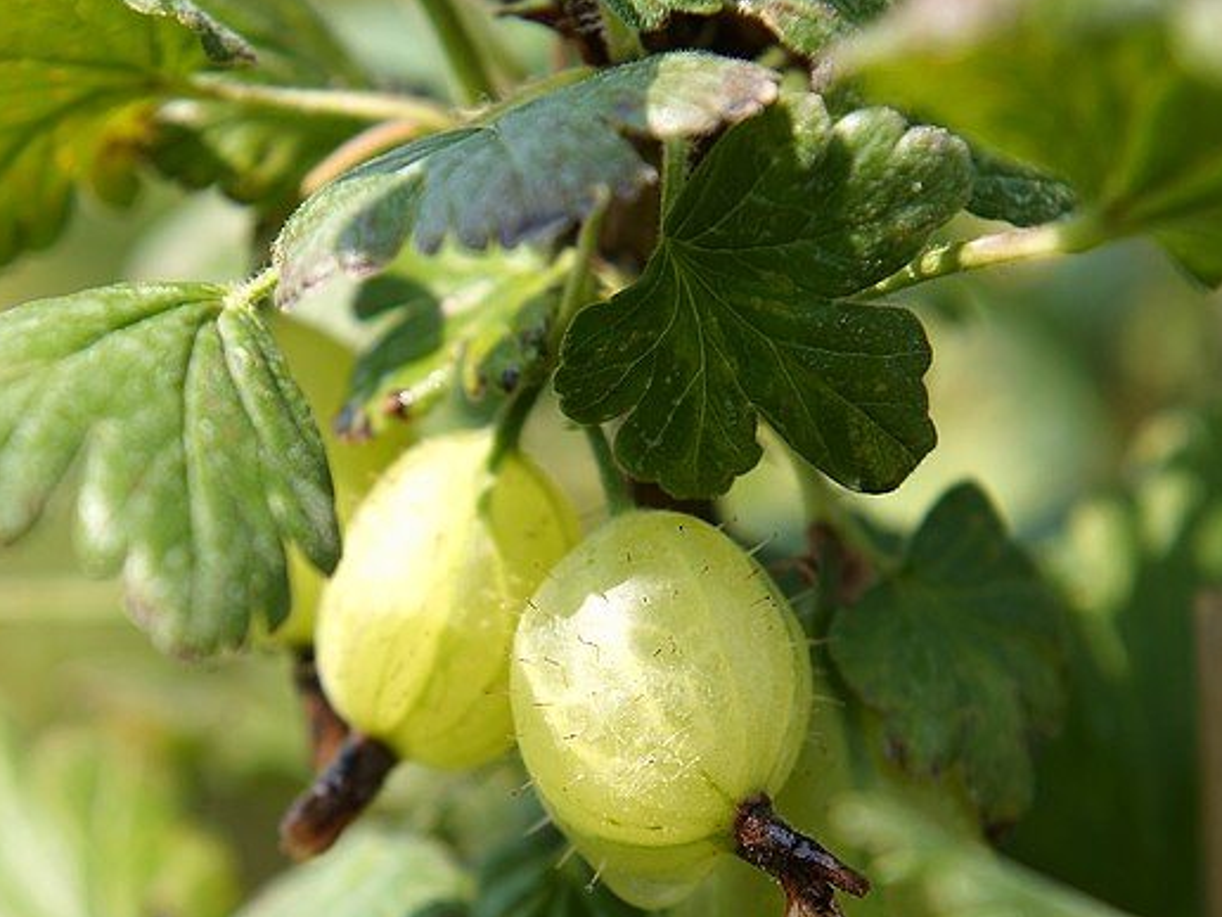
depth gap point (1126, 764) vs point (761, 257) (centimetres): 5.4
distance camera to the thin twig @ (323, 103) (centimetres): 18.6
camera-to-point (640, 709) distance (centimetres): 16.2
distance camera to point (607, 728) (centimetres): 16.3
